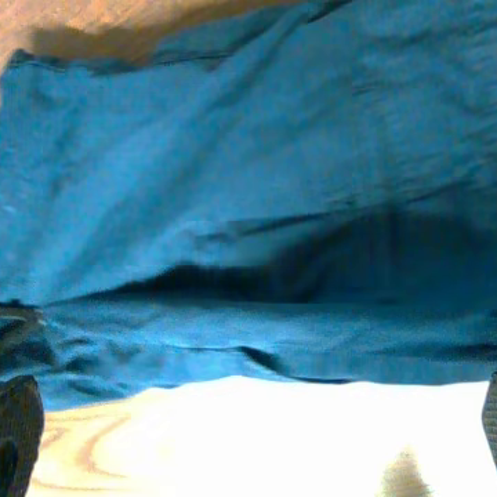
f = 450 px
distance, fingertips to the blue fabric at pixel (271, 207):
23 centimetres
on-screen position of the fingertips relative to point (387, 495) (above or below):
above
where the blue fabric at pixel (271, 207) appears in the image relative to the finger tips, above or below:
above
